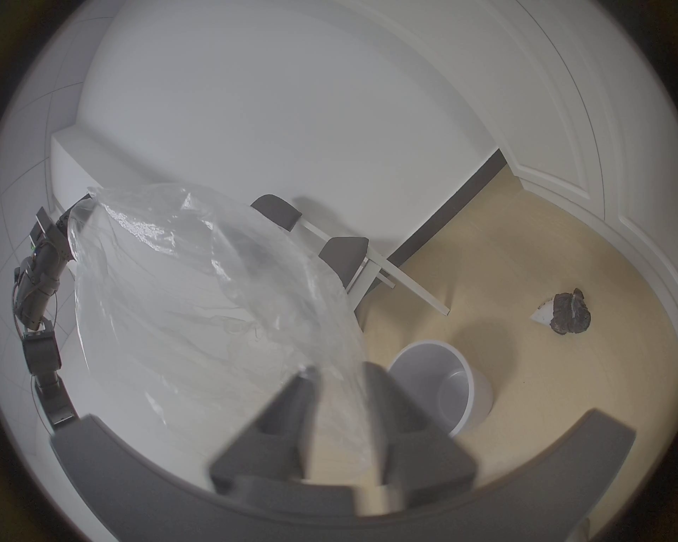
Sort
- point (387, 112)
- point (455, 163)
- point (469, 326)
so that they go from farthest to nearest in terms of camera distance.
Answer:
point (455, 163) → point (387, 112) → point (469, 326)

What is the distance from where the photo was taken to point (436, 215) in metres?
0.809

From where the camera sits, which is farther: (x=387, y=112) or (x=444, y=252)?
(x=444, y=252)

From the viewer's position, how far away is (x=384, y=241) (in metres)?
0.917

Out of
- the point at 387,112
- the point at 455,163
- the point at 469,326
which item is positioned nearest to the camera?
the point at 469,326

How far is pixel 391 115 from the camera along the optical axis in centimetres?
56.8

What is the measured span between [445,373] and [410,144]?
84.8 centimetres

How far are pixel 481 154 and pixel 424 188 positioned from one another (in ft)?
1.083

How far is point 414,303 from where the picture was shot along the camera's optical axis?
766 mm

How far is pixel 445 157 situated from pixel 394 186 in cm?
26.7

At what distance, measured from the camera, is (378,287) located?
3.503 ft

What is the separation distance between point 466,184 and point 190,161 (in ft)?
4.397

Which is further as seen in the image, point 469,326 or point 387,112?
point 387,112

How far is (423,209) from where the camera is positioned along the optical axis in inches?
31.48

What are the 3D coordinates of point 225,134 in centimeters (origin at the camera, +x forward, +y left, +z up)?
(60.2, 50.8, 60.9)

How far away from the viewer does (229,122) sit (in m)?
0.573

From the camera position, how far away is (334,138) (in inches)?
25.07

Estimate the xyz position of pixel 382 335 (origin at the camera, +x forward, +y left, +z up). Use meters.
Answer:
(0.825, -0.204, -0.301)

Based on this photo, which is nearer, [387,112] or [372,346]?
[387,112]

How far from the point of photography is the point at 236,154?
66.4 centimetres

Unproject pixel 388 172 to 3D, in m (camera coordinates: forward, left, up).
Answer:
(0.712, -0.210, 0.429)

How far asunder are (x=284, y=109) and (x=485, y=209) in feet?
3.094

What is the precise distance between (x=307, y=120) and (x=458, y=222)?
2.642 ft
